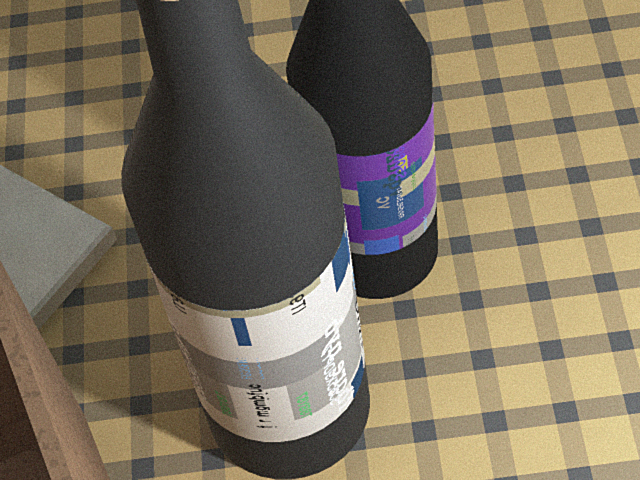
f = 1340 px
Q: What is the distance between the surface at (310, 212) and the surface at (33, 192), measured point to point? Tell me briefly.
A: Between the surface at (310, 212) and the surface at (33, 192), the distance is 0.275 m.
Q: Give an estimate of the distance between the surface at (242, 112) and the surface at (434, 165). Tell me briefly.
A: distance from the surface at (242, 112) to the surface at (434, 165) is roughly 0.193 m
Q: What depth would a depth sensor at the camera report for the surface at (360, 230)? Tell me briefly.
A: From the viewpoint of this photo, the surface at (360, 230) is 0.600 m away.
Q: What is the depth value of the surface at (242, 112)? Tell me briefly.
A: Looking through the camera, the surface at (242, 112) is about 0.422 m away.
